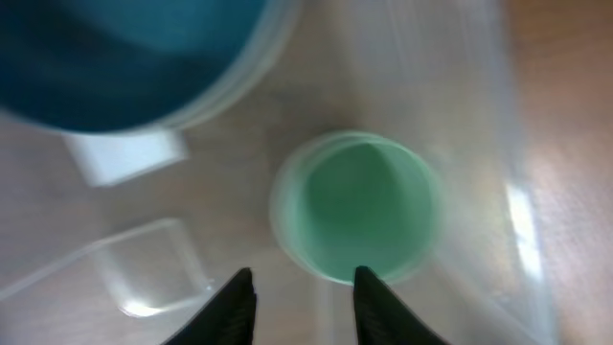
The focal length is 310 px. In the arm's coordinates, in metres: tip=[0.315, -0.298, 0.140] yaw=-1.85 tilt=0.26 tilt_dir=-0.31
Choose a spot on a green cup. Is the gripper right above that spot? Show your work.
Green cup: pixel (354, 205)
Going straight down, the gripper lands at: (304, 178)
Error right in the picture ≈ 0.039 m
Error up in the picture ≈ -0.021 m
Picture right, in the arm's axes = (cos(yaw), sin(yaw)) = (cos(-1.85), sin(-1.85)) = (-0.276, -0.961)
Picture up, in the arm's axes = (-sin(yaw), cos(yaw)) = (0.961, -0.276)
Move = error right × picture right + error up × picture up = 0.039 × (-0.276, -0.961) + (-0.021) × (0.961, -0.276) = (-0.031, -0.032) m
New position = tip + move = (0.315, -0.298) + (-0.031, -0.032) = (0.284, -0.330) m
Length of the move = √((-0.031)² + (-0.032)²) = 0.045 m
Lined up (within 0.02 m)? 0.045 ≥ 0.02, so no
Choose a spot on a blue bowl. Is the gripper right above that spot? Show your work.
Blue bowl: pixel (109, 61)
Going straight down, the gripper lands at: (304, 178)
Error right in the picture ≈ -0.124 m
Error up in the picture ≈ 0.081 m
Picture right, in the arm's axes = (cos(yaw), sin(yaw)) = (cos(-1.85), sin(-1.85)) = (-0.276, -0.961)
Picture up, in the arm's axes = (-sin(yaw), cos(yaw)) = (0.961, -0.276)
Move = error right × picture right + error up × picture up = -0.124 × (-0.276, -0.961) + 0.081 × (0.961, -0.276) = (0.112, 0.097) m
New position = tip + move = (0.315, -0.298) + (0.112, 0.097) = (0.427, -0.201) m
Length of the move = √(0.112² + 0.097²) = 0.148 m
Lined up (within 0.02 m)? 0.148 ≥ 0.02, so no
